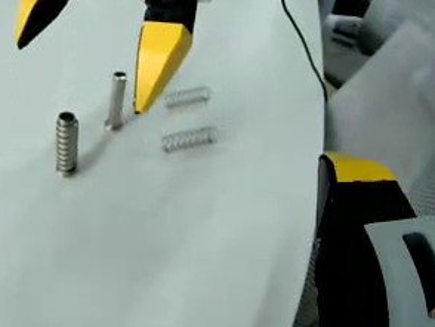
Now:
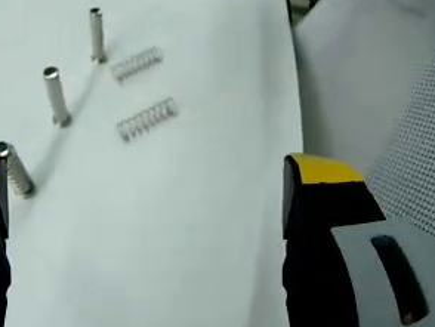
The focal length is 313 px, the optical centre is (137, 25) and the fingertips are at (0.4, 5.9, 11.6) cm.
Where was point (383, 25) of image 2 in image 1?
[406, 98]
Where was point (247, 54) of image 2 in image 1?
[284, 109]
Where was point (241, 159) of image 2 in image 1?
[269, 187]
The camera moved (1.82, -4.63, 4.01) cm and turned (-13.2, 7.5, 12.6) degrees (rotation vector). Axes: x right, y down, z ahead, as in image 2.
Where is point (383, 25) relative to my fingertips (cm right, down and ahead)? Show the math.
Same point in image 1: (406, 98)
Lens distortion: too large to triangulate
Estimated depth ≈ 22.9 cm
Right of the camera ≈ 23.3 cm
Down from the camera ≈ 0.1 cm
From the fingertips = (right, down, depth) − fingertips = (23.3, 0.1, 22.9) − (0.4, 5.9, 11.6) = (22.9, -5.8, 11.3) cm
Is that point where the fingertips would close? no
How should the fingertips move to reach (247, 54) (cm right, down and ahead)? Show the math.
Same point in image 1: (284, 109)
Lens distortion: too large to triangulate
Estimated depth ≈ 32.5 cm
Right of the camera ≈ 12.0 cm
Down from the camera ≈ 3.1 cm
From the fingertips = (right, down, depth) − fingertips = (12.0, 3.1, 32.5) − (0.4, 5.9, 11.6) = (11.6, -2.8, 20.9) cm
Is that point where the fingertips would close? no
